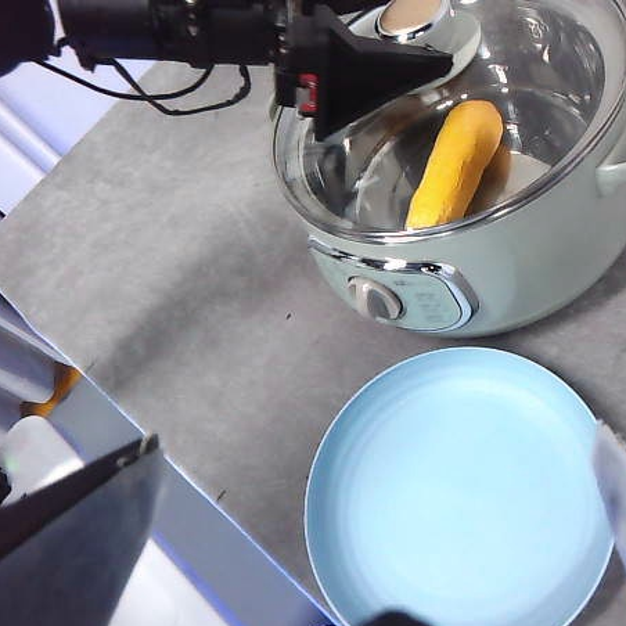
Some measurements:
Centering the tool tip on the corn calls for a sideways translation of 5.0 centimetres right.
For the fingertips to be even with the plate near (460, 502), the arm must advance 22.1 centimetres.
From the end effector fingertips to the steamer it is 25.8 centimetres.
